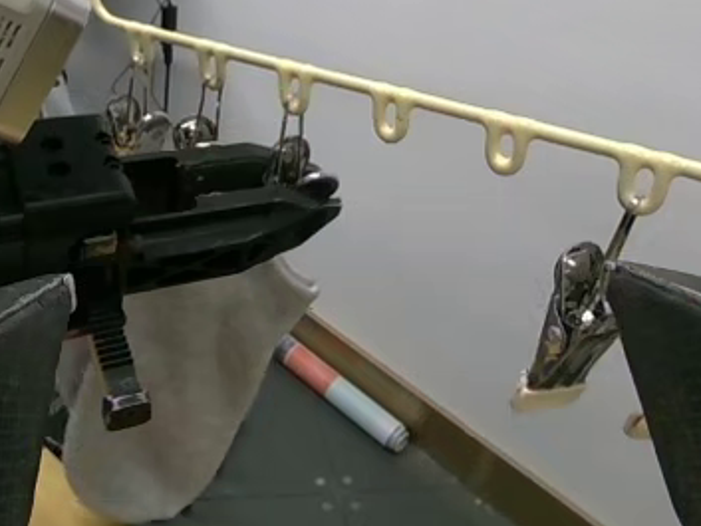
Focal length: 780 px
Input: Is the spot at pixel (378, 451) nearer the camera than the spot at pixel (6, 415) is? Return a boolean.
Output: false
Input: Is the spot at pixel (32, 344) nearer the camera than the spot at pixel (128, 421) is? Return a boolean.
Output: true
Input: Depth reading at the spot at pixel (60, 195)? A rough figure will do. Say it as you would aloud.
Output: seven inches
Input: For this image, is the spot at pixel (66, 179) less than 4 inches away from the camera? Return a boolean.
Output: false
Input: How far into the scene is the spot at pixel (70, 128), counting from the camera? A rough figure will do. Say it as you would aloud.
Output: eight inches
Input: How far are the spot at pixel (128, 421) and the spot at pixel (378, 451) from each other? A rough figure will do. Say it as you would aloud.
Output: forty-one inches
